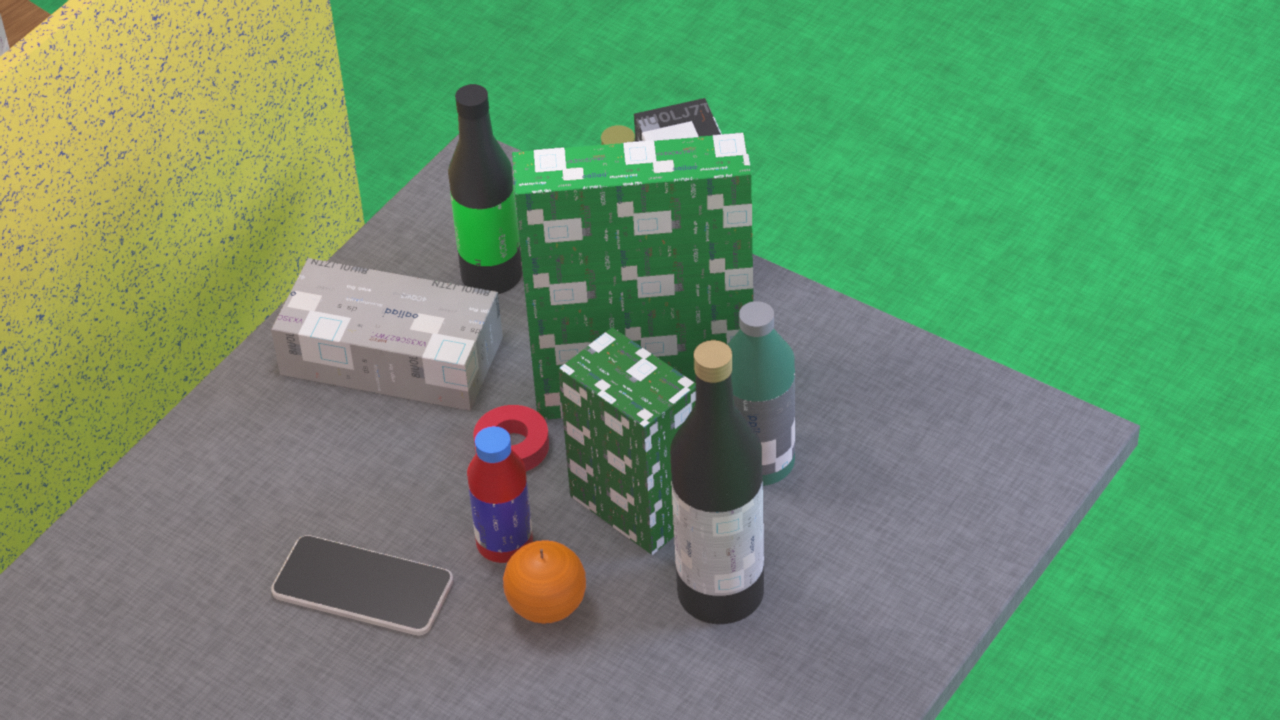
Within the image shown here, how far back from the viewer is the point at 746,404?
2.50 meters

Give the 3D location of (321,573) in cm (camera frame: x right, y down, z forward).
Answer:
(-28.1, 18.8, 251.5)

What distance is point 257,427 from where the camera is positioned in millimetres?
2648

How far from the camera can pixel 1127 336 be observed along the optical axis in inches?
141.56

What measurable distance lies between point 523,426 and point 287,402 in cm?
23.0

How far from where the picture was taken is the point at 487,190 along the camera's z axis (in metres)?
2.65

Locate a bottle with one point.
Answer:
[483, 199]

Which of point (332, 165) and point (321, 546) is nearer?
point (321, 546)

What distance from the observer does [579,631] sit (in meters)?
2.47

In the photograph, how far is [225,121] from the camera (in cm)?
286.9

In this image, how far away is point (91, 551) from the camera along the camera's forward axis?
2.55m

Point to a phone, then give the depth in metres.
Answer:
(362,585), 2.504 metres

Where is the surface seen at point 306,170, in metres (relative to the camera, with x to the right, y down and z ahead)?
(-0.354, -0.201, 3.031)

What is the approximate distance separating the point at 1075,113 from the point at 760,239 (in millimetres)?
490

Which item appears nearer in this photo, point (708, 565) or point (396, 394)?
point (708, 565)

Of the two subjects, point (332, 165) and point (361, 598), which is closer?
point (361, 598)

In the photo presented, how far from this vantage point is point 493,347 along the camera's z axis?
2.69 metres

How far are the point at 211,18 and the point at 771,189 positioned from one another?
3.902 feet
